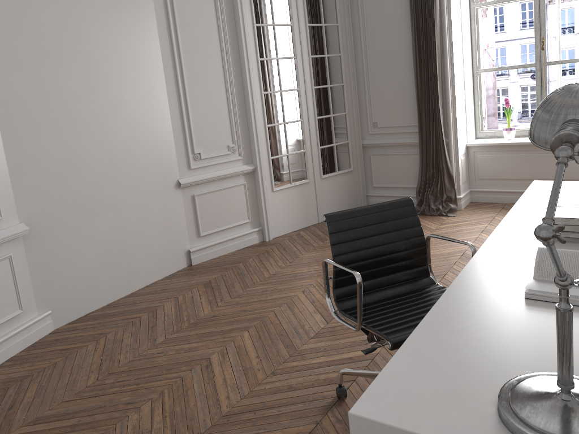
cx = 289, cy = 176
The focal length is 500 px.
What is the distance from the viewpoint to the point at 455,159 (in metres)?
5.48

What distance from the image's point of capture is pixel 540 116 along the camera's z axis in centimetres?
112

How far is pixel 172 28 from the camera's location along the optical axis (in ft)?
14.5

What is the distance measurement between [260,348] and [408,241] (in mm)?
1205

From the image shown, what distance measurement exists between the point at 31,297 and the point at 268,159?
8.26 ft

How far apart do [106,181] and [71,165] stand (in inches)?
12.7

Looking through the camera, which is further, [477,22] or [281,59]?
[477,22]

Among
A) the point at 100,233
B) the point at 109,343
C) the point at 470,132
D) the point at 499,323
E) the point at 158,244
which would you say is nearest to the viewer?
the point at 499,323

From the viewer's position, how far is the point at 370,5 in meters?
5.69

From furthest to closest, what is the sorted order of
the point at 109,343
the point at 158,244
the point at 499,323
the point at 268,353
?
the point at 158,244, the point at 109,343, the point at 268,353, the point at 499,323

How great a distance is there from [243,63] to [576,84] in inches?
158

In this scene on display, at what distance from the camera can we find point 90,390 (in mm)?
2744

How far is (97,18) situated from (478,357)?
363cm

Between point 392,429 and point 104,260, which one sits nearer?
point 392,429

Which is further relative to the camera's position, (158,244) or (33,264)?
(158,244)

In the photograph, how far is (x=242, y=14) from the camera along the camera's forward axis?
15.8 feet

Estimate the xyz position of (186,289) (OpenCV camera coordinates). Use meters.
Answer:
(-0.84, 0.92, 4.08)

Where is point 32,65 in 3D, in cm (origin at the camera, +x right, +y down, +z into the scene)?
(-177, -76, 344)

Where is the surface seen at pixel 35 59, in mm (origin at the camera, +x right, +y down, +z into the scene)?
(-1754, -813, 3457)

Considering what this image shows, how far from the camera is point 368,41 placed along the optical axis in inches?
228

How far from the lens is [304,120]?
5413 millimetres

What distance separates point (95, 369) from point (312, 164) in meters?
3.20

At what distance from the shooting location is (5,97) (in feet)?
10.8
